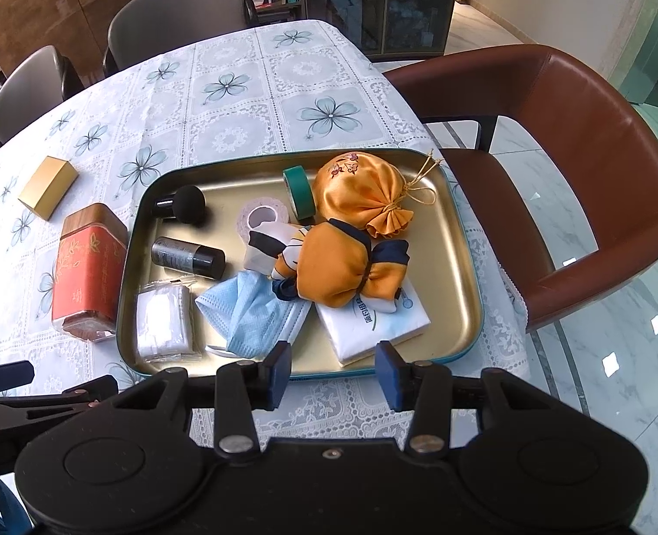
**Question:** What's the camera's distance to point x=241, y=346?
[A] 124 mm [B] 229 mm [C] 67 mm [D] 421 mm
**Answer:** [B] 229 mm

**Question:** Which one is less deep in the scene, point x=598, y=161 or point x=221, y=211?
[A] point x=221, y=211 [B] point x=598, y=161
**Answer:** [A] point x=221, y=211

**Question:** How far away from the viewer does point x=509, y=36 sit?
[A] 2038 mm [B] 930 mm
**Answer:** [A] 2038 mm

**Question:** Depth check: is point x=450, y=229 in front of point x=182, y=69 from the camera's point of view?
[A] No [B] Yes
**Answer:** [B] Yes

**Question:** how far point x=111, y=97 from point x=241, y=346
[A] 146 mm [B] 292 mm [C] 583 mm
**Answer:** [C] 583 mm

